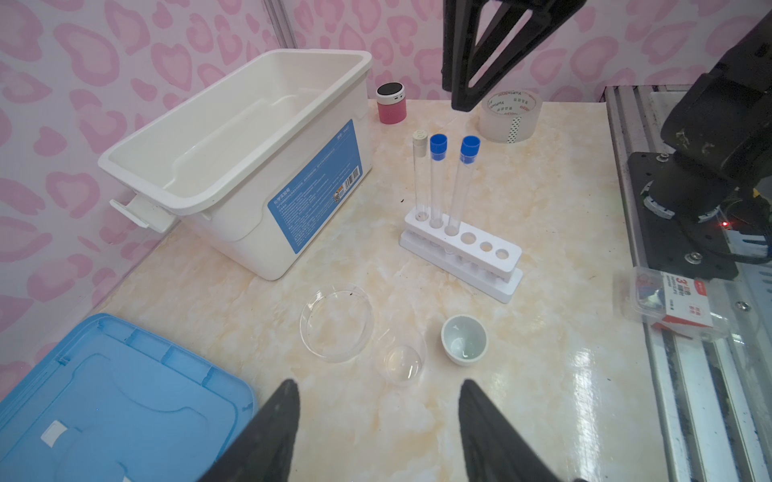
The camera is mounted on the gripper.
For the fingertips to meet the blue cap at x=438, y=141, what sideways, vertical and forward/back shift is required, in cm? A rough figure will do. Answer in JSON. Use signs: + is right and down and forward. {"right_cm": 6, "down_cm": -5, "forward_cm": 20}
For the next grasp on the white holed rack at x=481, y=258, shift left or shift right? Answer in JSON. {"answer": "right"}
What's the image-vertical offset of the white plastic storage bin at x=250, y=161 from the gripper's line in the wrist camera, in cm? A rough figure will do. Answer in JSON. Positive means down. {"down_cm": -3}
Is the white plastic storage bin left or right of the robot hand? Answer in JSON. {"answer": "left"}
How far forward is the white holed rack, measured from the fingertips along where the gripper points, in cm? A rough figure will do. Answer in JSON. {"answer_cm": 20}
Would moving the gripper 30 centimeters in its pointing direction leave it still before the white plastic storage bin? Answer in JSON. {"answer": false}
